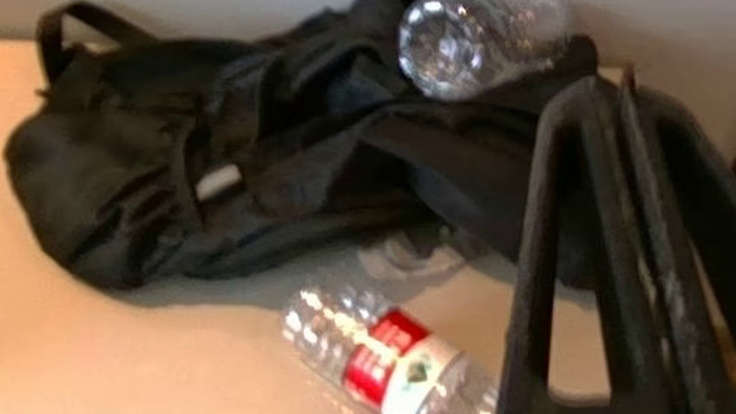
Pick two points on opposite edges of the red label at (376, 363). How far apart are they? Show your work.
Physical size ≈ 6.5 cm
Edge pixels: (356, 394), (408, 317)
Size in the image = √((408 - 356)² + (394 - 317)²) = 93 px
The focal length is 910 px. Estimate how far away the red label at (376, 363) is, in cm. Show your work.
Distance = focal length × physical size / size in the image = 910 × 6.5 / 93 = 63.6 cm
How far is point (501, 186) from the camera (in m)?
0.644
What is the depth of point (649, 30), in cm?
85.6
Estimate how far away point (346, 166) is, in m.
0.633
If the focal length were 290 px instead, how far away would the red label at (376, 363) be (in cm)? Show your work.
Distance = focal length × physical size / size in the image = 290 × 6.5 / 93 = 20.3 cm
